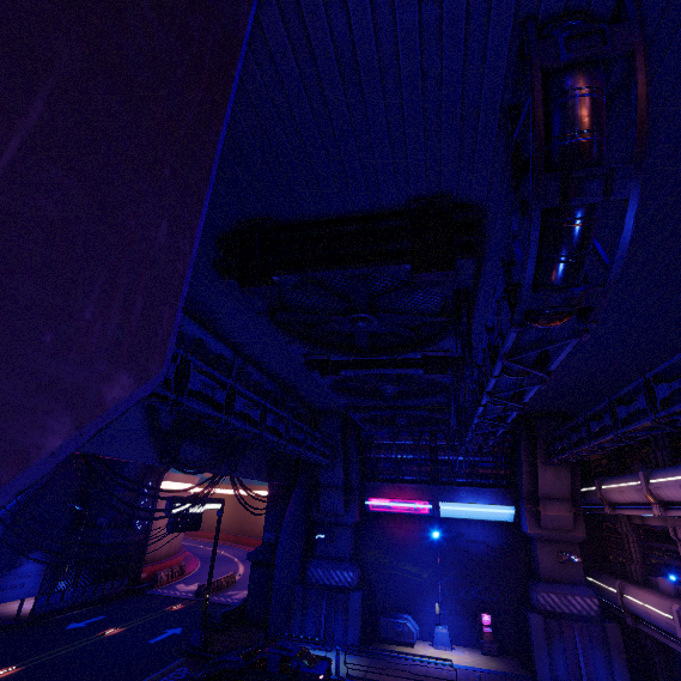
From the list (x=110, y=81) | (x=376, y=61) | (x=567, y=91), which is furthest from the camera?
(x=376, y=61)

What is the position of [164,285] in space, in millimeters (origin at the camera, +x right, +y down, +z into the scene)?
(-1103, -345, 2372)

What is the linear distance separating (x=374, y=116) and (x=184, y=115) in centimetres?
376

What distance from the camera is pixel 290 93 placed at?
17.5ft

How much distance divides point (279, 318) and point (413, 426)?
49.4ft

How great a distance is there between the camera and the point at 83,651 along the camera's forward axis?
19.3m

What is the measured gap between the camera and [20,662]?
17.7 m

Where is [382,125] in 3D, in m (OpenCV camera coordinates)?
(0.62, -3.23, 5.71)

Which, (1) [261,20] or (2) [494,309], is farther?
(2) [494,309]

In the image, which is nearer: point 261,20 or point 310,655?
point 261,20

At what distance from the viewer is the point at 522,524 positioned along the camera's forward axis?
23220 millimetres

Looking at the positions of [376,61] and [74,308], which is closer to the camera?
[74,308]

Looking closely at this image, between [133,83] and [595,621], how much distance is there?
89.7 ft

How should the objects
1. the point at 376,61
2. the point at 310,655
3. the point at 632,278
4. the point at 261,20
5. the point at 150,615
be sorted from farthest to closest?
1. the point at 150,615
2. the point at 310,655
3. the point at 632,278
4. the point at 376,61
5. the point at 261,20

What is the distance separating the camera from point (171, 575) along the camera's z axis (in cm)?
3588

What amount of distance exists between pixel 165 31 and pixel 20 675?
82.2 feet

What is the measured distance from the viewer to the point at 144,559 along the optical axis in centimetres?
3326

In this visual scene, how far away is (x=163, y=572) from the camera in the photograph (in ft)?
113

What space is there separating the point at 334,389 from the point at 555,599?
17.0m

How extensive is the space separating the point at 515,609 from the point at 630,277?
2280 cm

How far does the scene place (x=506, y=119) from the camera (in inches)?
218

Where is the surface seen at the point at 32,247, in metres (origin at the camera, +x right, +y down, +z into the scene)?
(-1.29, -0.39, 1.58)

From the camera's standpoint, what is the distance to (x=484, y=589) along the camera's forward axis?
2393cm
